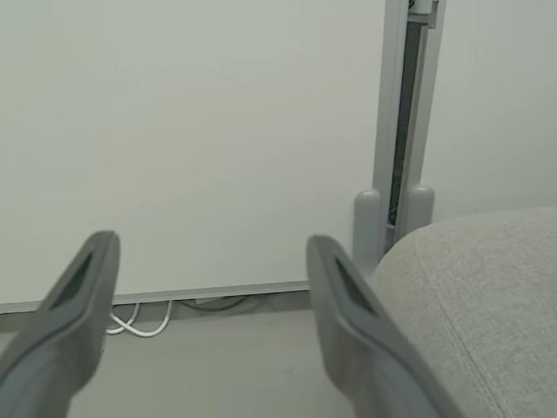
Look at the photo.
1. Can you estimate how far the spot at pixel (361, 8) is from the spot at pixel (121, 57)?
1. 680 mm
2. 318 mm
2.
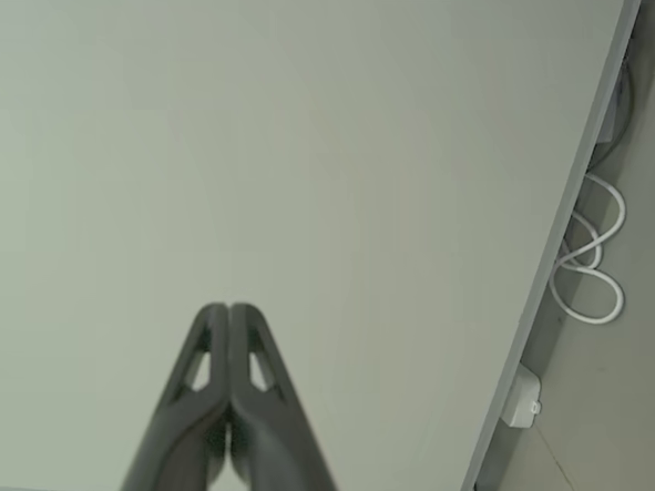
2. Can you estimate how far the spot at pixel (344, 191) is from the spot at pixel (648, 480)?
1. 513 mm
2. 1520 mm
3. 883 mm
1.
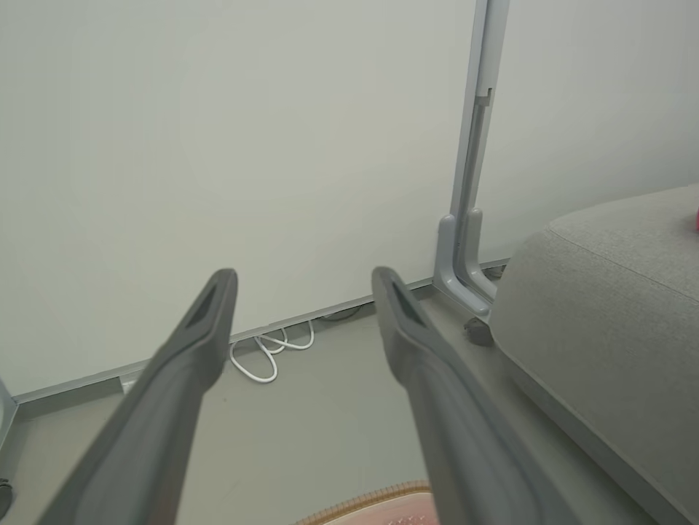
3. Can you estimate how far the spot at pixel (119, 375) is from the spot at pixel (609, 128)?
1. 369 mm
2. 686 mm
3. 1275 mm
3.
